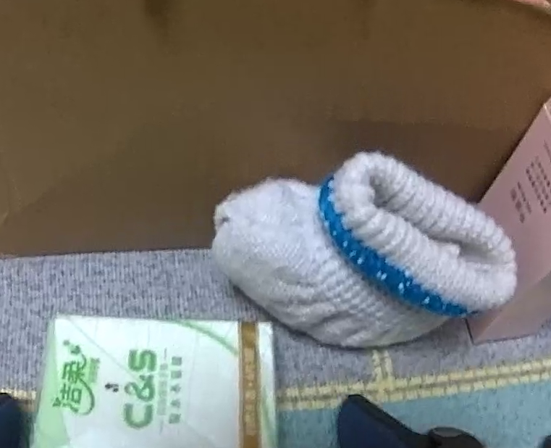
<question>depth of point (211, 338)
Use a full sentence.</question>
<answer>Seen from the camera, point (211, 338) lies at a depth of 14.4 cm.</answer>
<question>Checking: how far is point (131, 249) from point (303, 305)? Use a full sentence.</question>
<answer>A string stretched from point (131, 249) to point (303, 305) would measure 6.6 cm.</answer>
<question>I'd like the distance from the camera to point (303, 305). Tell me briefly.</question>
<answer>The depth at point (303, 305) is 14.7 cm.</answer>
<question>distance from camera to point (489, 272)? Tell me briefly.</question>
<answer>Measured from the camera, point (489, 272) is 13.8 cm away.</answer>
